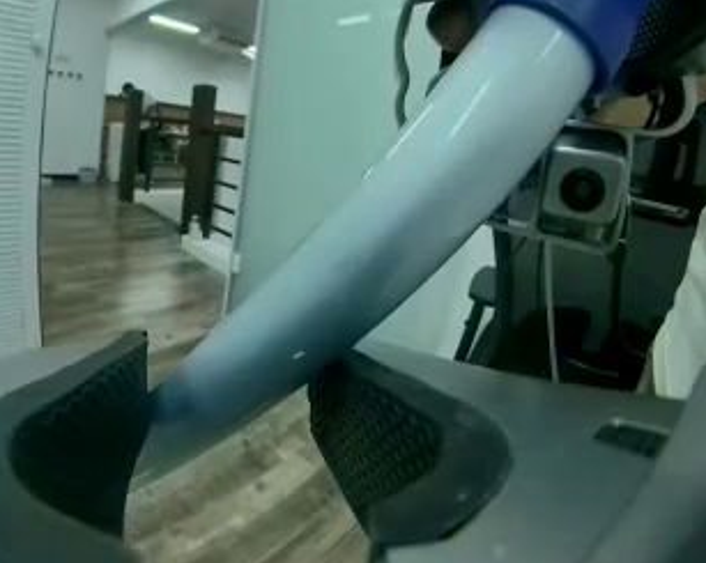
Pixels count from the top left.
Taking depth into account, point <100, 325> and point <201, 224> are 133 centimeters apart.
Between point <192, 281> and point <169, 263>, the distance is 33 centimeters.
From where the picture was taken, point <8, 56> is about 51 centimeters away.
Of point <100, 325> and point <83, 226>, the one with the larger depth is point <83, 226>.
Relative to the camera, point <169, 263> sits at a depth of 232 centimeters.
